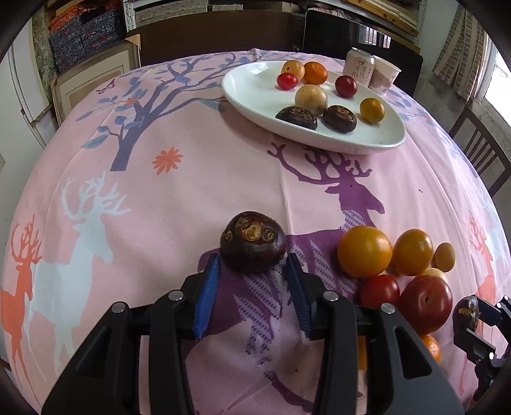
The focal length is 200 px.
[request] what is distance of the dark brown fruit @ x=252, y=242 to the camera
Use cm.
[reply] 11.2 cm
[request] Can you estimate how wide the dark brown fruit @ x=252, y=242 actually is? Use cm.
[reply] 3.8 cm
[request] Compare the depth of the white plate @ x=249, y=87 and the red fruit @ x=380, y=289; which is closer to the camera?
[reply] The red fruit
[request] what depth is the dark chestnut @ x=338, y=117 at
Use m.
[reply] 0.189 m
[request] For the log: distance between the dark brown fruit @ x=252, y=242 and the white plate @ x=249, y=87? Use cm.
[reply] 23.4 cm
